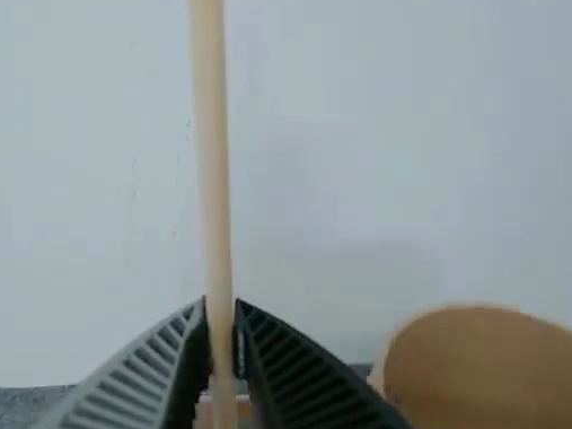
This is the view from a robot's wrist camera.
Which of the spot at (411, 279) and the pale wall at (413, 121) is the camera farther from?
The spot at (411, 279)
Of the spot at (169, 294) and the spot at (363, 16), which lies nearer to the camera?
The spot at (363, 16)
Looking at this photo, what's the depth of the spot at (261, 248)? Roughly is fine.
0.32 m
Can you estimate how far the pale wall at (413, 121) is from the spot at (411, 279)? Roughly is fine.
0.12 m
What's the camera depth reading for the spot at (90, 222)? Roughly is fine.
0.29 m
So how far is the spot at (255, 140) from the spot at (90, 222)? Roughly is fine.
0.11 m
Estimate the camera's range to the spot at (364, 151). Roughly is fine.
0.28 m
What is the depth value of the spot at (255, 140)? Roughly is fine.
0.27 m
